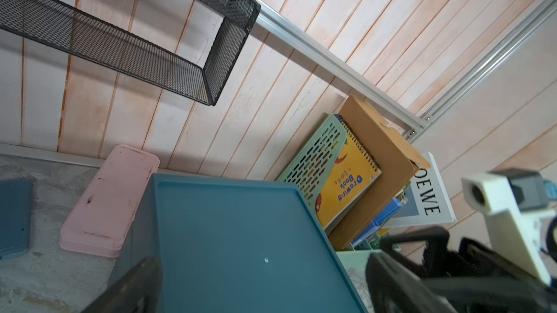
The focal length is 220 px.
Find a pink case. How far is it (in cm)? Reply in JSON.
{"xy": [95, 228], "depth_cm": 32.0}
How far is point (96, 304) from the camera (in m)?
0.064
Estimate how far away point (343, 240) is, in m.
0.496
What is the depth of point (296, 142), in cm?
63.6
